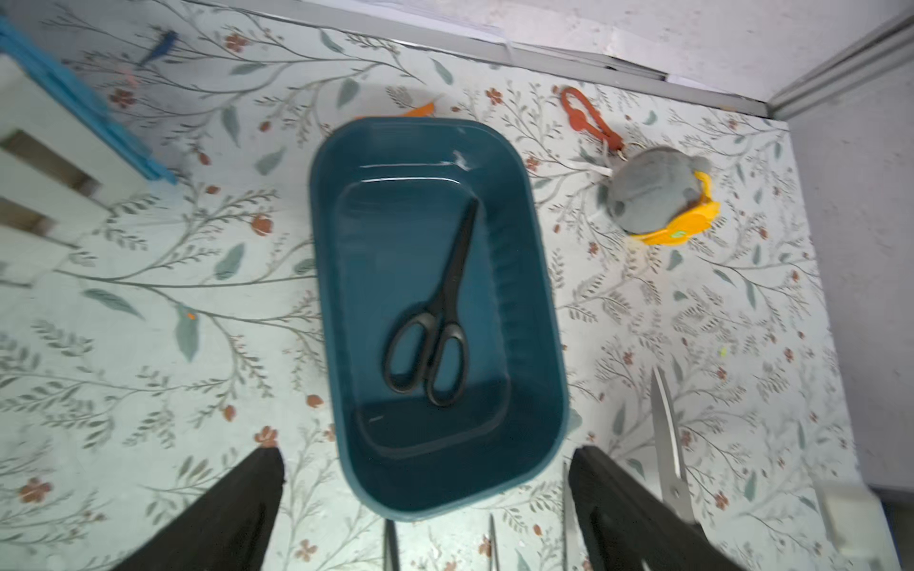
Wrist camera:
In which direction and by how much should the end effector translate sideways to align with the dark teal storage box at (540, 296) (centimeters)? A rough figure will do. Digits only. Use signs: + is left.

-8

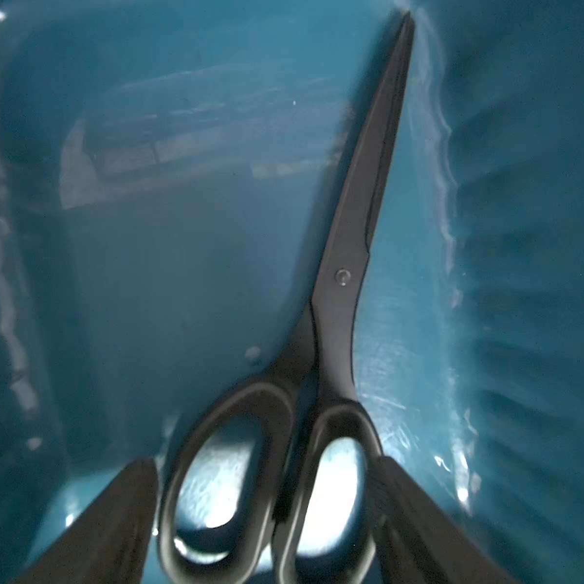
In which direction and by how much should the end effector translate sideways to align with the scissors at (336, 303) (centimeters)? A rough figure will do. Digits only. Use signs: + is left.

-2

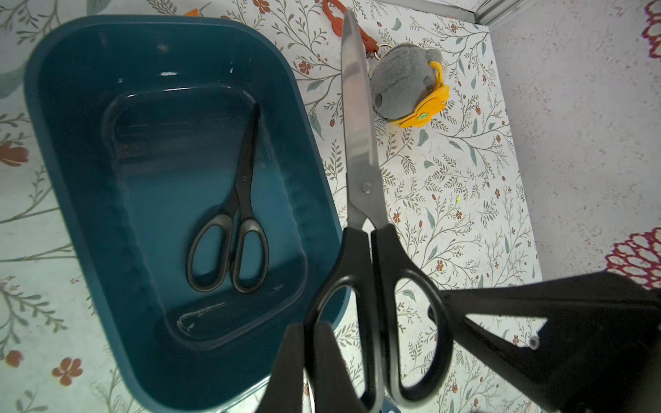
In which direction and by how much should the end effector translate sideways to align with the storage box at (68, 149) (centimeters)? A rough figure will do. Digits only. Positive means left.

+16

